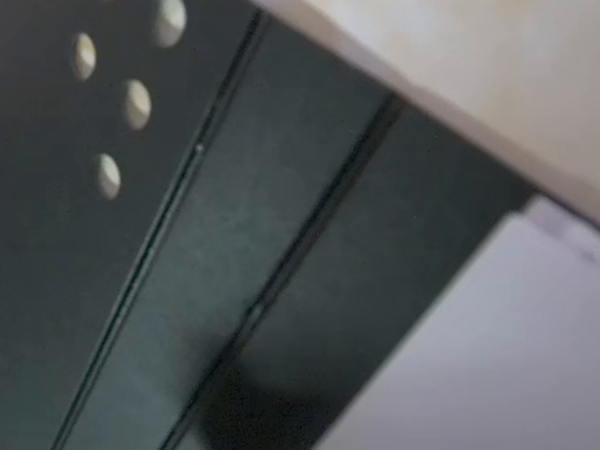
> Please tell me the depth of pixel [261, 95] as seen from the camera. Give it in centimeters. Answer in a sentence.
The camera is separated from pixel [261, 95] by 8.5 centimeters.
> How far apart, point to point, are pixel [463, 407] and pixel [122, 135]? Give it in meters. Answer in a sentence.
As the crow flies, pixel [463, 407] to pixel [122, 135] is 0.061 meters.
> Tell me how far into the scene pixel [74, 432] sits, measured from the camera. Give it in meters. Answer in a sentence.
In this image, the depth of pixel [74, 432] is roughly 0.123 meters.
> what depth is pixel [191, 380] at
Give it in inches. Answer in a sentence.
The camera is separated from pixel [191, 380] by 4.0 inches.
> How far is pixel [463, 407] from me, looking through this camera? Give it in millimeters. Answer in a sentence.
Along the camera's viewing axis, pixel [463, 407] is 82 millimeters out.
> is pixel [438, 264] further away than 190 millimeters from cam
Nope.
